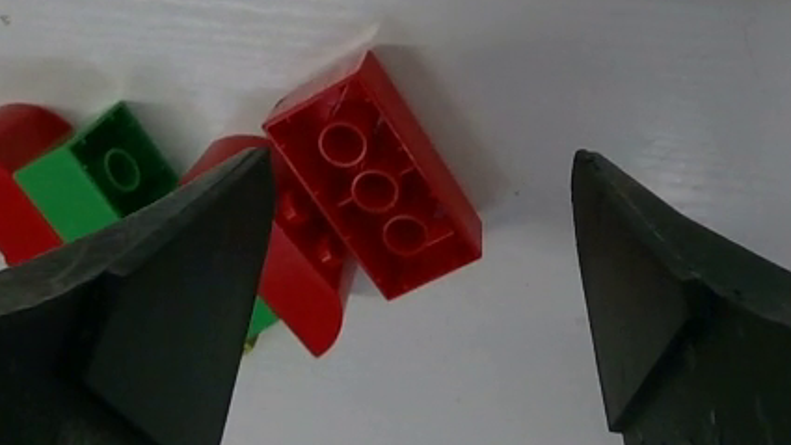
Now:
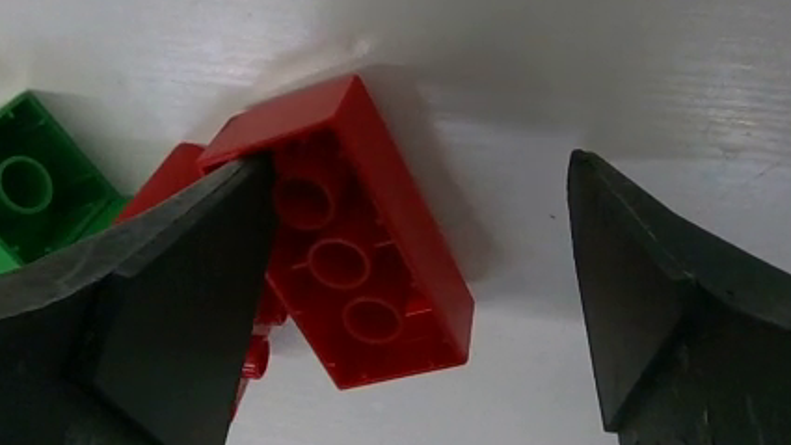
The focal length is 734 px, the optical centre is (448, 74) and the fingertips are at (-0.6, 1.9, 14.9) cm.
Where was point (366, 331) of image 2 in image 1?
[401, 245]
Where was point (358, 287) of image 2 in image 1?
[391, 208]
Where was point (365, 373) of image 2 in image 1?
[403, 283]
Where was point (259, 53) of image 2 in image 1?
[294, 46]
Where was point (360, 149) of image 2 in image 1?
[378, 106]
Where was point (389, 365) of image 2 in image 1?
[420, 273]
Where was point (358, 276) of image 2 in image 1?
[390, 199]
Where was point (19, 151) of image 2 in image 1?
[117, 145]
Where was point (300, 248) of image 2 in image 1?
[343, 183]
